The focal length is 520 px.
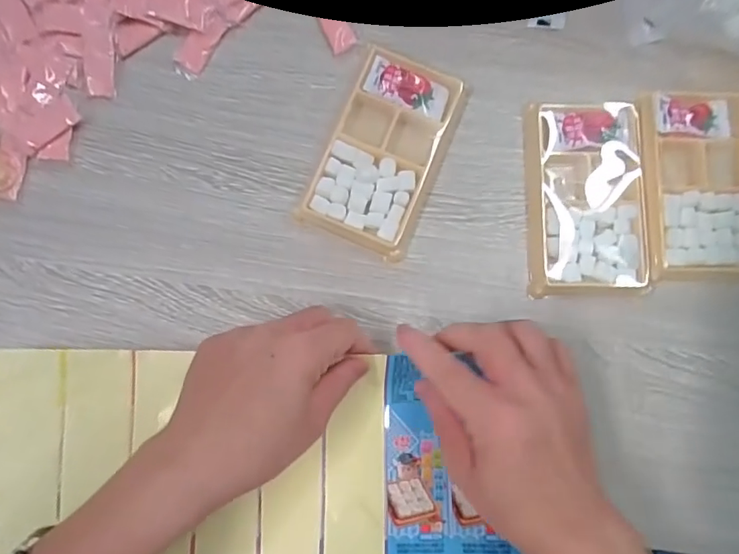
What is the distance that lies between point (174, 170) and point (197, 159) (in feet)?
0.057

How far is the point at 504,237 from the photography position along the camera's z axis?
359 mm

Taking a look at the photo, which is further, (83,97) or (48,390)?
(83,97)

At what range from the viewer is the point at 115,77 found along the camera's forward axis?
0.361 meters

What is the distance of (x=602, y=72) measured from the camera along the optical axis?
37.8cm

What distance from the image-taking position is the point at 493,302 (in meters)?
0.348

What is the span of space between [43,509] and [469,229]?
31.9cm

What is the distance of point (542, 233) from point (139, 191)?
0.904 feet

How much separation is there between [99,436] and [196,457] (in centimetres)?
11.3

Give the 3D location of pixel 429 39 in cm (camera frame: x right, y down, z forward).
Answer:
(4.4, -17.3, 37.9)

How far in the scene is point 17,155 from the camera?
1.145 feet

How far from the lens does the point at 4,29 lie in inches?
14.09

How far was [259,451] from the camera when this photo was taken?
260 millimetres

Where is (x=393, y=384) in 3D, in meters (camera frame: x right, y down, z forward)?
(0.016, 0.069, 0.335)

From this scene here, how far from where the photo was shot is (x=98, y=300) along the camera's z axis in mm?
341

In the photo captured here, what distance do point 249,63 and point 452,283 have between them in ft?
0.698

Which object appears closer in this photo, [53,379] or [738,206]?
[53,379]

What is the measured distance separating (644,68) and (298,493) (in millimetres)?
382

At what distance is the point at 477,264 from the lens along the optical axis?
1.163ft

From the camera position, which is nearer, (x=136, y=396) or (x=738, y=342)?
(x=136, y=396)

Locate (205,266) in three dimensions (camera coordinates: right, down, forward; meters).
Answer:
(-0.110, -0.007, 0.347)
